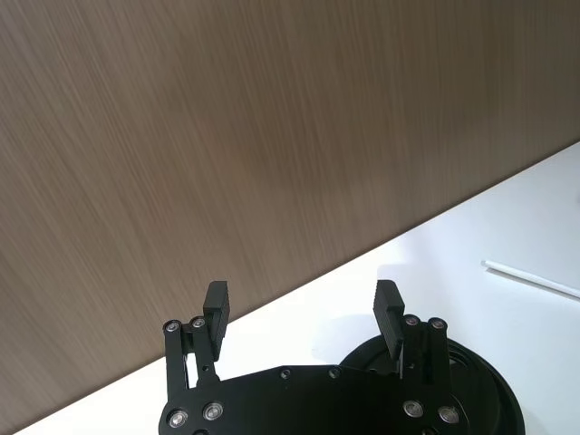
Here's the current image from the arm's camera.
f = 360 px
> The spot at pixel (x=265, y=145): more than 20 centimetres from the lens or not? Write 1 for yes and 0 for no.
1
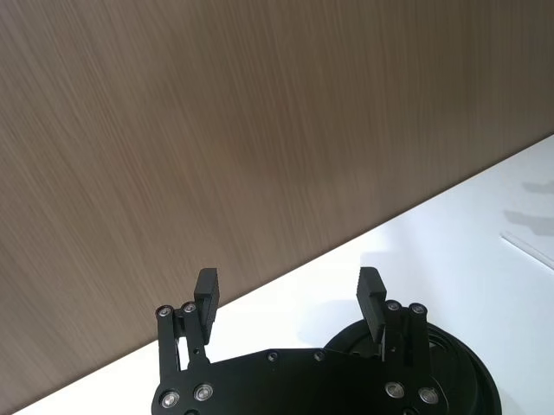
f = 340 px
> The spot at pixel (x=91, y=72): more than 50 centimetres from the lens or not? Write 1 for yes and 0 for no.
0
